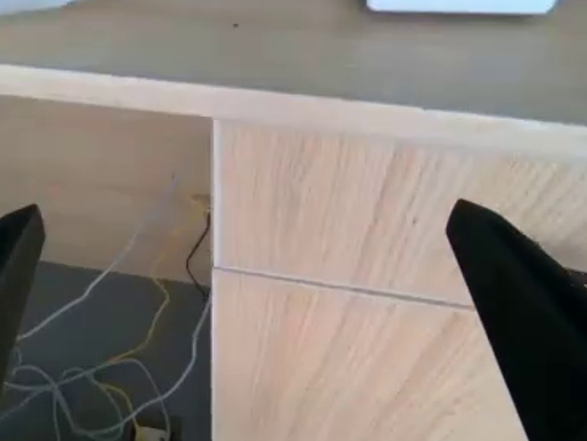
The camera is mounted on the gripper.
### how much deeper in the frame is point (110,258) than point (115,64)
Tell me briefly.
Around 40.5 inches, I think.

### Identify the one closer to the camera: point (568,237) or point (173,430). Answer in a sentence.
It's point (568,237).

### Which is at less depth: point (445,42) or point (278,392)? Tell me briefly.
Going with point (445,42).

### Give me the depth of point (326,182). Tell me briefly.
Roughly 9.9 inches from the viewpoint.

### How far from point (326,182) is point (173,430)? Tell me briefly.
Just about 40.8 inches.

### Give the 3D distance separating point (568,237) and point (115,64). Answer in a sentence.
It's about 9.0 inches.

